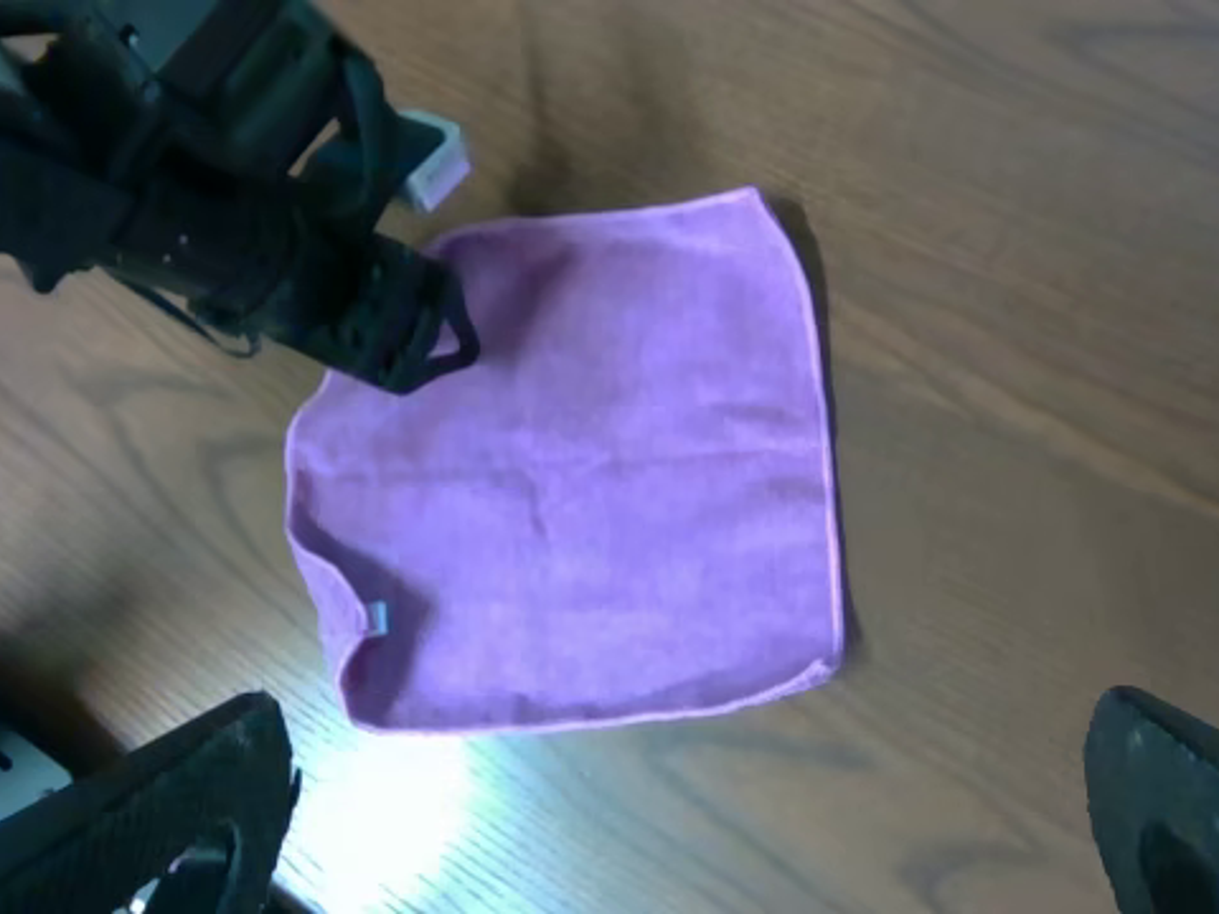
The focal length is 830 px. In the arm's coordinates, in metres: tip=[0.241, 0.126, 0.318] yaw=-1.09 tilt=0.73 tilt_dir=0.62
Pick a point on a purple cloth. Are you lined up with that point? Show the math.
Purple cloth: at (562, 516)
Going straight down, the gripper lands at: (759, 716)
Error right in the picture ≈ -0.103 m
Error up in the picture ≈ 0.102 m
Picture right, in the arm's axes = (cos(yaw), sin(yaw)) = (cos(-1.09), sin(-1.09)) = (0.462, -0.887)
Picture up, in the arm's axes = (-sin(yaw), cos(yaw)) = (0.887, 0.462)
Move = error right × picture right + error up × picture up = -0.103 × (0.462, -0.887) + 0.102 × (0.887, 0.462) = (0.043, 0.138) m
New position = tip + move = (0.241, 0.126) + (0.043, 0.138) = (0.284, 0.264) m
Distance to move = √(0.043² + 0.138²) = 0.145 m
Lined up (within 0.02 m)? 0.145 ≥ 0.02, so no
